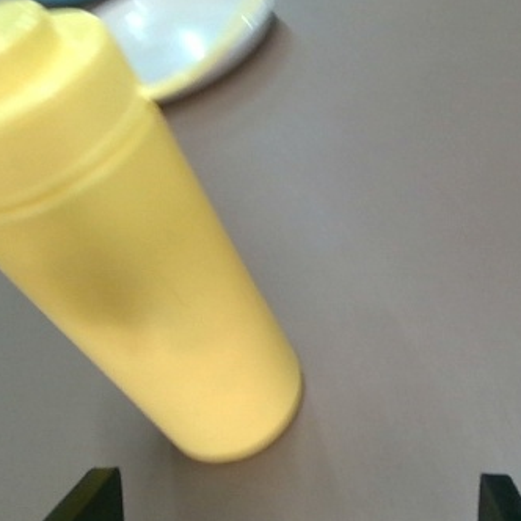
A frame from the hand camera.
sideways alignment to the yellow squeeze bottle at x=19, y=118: 6.1 centimeters to the left
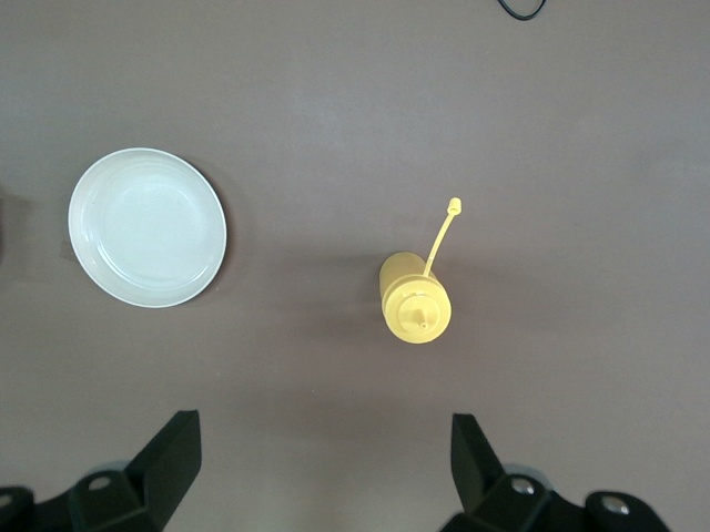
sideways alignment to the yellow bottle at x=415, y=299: 6.5 centimeters to the right
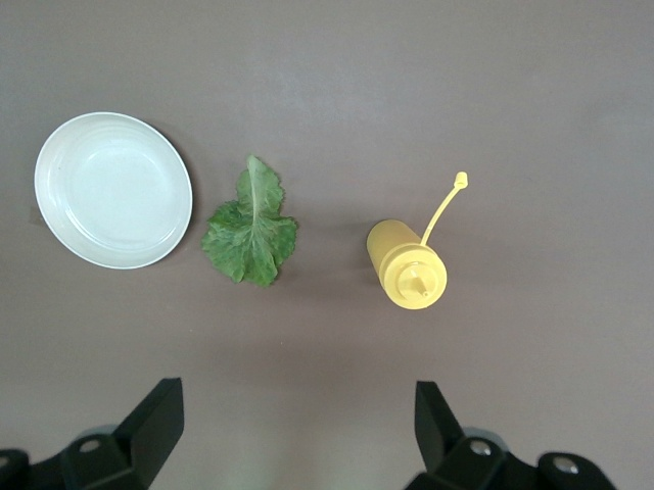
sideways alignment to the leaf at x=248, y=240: 9.2 centimeters to the left
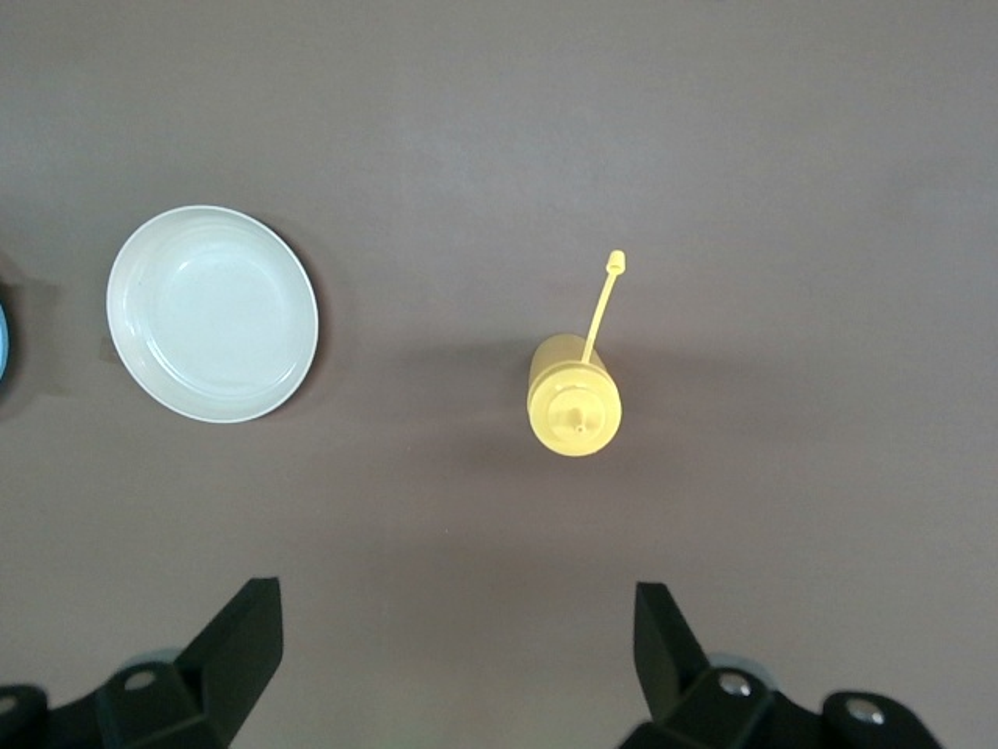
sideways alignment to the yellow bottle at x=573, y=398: 5.9 centimeters to the right
